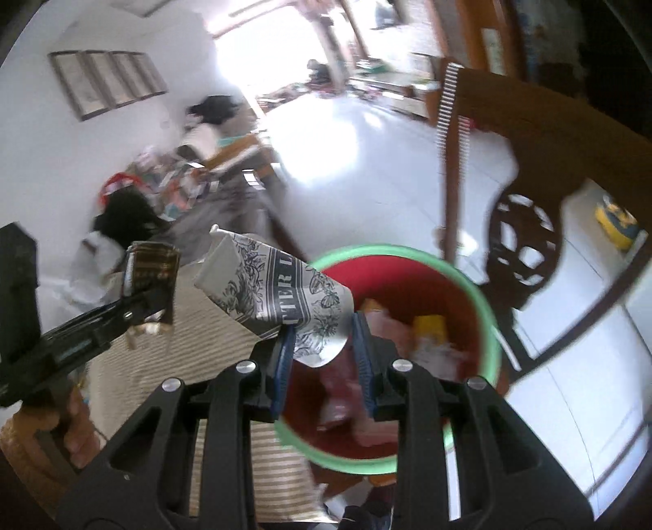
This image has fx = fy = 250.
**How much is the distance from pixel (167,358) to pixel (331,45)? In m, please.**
Approximately 5.07 metres

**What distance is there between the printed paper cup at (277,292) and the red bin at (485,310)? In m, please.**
Approximately 0.19 metres

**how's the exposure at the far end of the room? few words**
blown out by bright light

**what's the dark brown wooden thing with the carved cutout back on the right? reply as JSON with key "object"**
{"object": "chair"}

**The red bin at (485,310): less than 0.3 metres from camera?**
Yes

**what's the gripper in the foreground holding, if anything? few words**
a crushed printed paper cup

